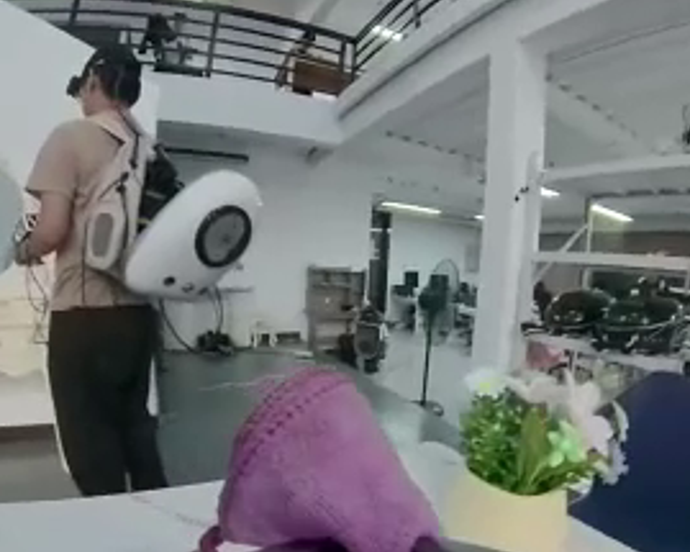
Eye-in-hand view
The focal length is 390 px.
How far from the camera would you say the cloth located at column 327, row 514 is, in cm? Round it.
Somewhere near 9 cm.
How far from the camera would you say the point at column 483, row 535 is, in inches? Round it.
Its depth is about 12 in.
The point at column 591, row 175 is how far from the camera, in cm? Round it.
The depth is 169 cm.
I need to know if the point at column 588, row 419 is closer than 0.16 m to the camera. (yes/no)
no
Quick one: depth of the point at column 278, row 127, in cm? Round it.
It's about 402 cm away.
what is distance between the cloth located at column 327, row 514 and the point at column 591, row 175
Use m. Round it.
I get 2.08 m.
